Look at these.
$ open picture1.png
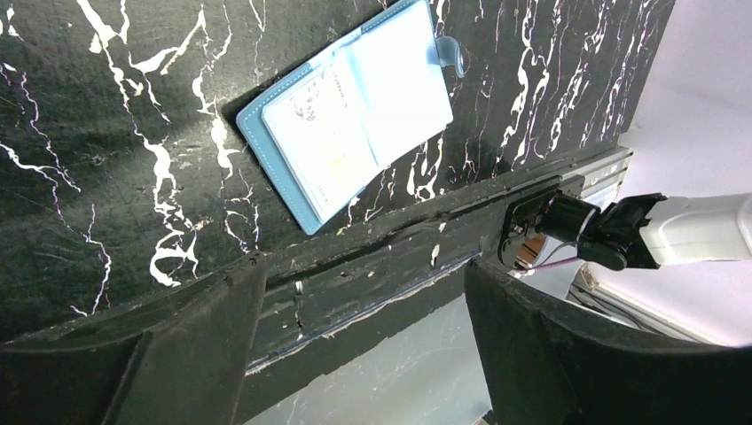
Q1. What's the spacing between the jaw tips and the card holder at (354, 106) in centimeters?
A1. ~13.8 cm

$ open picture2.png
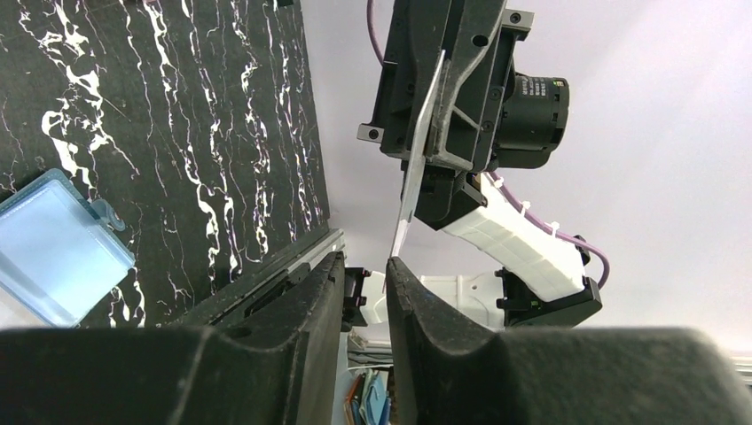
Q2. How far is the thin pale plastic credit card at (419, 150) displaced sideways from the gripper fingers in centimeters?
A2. 2.8 cm right

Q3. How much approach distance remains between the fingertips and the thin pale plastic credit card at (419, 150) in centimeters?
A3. ~7.2 cm

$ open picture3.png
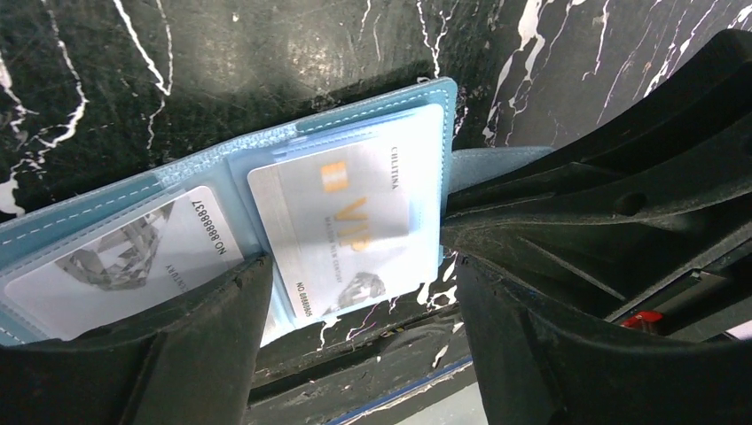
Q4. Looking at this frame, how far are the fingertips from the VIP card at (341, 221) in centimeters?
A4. ~1.9 cm

